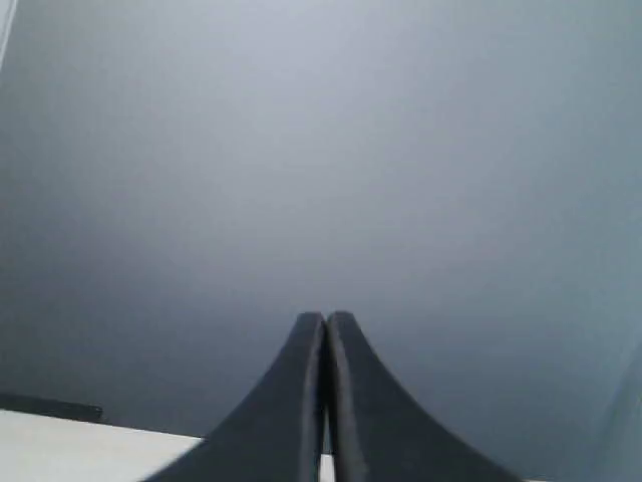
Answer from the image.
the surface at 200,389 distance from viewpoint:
0.98 meters.
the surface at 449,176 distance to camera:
1.01 meters.
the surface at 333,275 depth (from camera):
0.99 meters.
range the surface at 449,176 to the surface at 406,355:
0.40 meters.
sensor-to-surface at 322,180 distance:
0.95 meters.
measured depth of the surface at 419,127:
0.98 meters.
